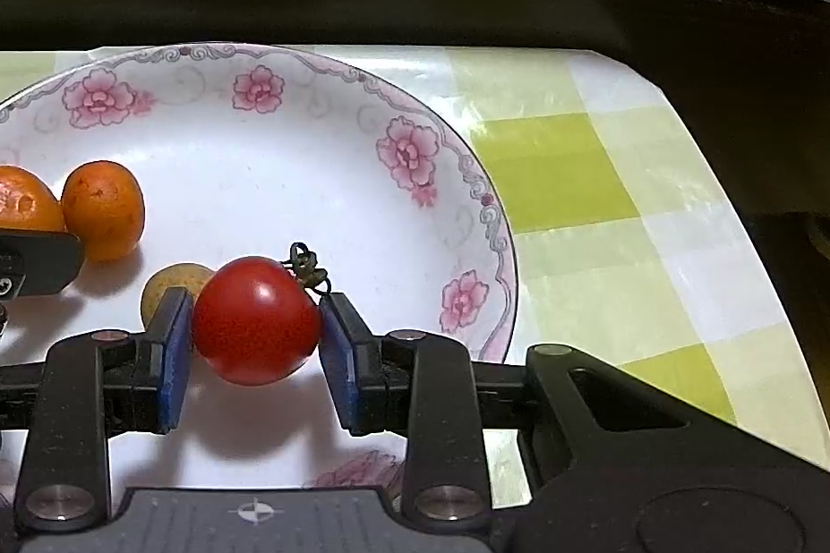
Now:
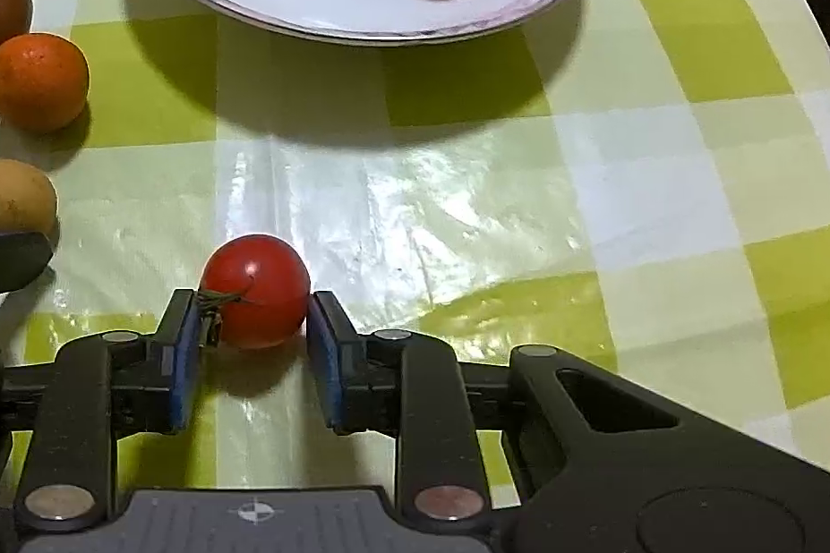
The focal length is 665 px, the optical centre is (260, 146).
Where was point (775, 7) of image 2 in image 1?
[752, 360]
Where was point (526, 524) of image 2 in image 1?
on the gripper
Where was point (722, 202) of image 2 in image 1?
out of view
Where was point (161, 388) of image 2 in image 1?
on the gripper
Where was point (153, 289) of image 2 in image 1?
out of view
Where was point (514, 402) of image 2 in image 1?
on the gripper
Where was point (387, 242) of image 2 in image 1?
out of view
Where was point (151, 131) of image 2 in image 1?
out of view
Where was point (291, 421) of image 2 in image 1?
out of view
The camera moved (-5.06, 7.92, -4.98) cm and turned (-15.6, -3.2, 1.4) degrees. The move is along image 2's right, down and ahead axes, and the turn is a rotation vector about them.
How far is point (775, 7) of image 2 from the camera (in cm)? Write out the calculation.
Match in image 1: (752, 360)
Lens distortion: too large to triangulate
Depth by eye ≈ 21.6 cm
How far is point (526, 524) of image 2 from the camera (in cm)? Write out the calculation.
Match in image 1: it moves with the camera, so can't triangulate
Depth by eye ≈ 5.0 cm
